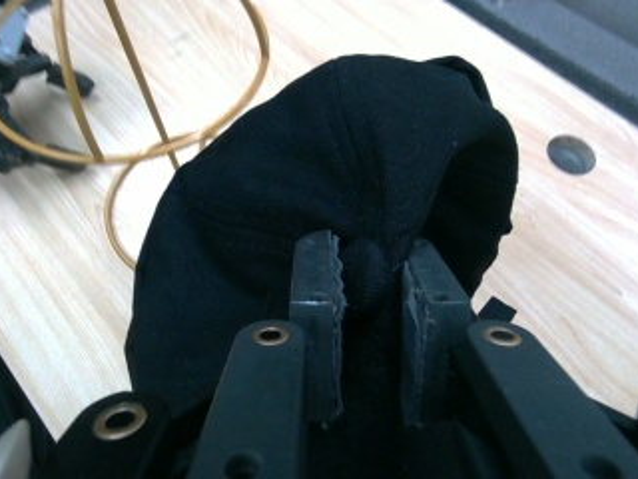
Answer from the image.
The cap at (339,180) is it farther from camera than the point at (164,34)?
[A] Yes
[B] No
B

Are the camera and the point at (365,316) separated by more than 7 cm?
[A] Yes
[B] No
A

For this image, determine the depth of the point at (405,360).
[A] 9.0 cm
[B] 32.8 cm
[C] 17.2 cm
A

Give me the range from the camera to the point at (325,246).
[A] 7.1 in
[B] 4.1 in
B

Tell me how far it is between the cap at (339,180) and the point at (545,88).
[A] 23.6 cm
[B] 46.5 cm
B

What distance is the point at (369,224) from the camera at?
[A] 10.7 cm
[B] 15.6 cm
A

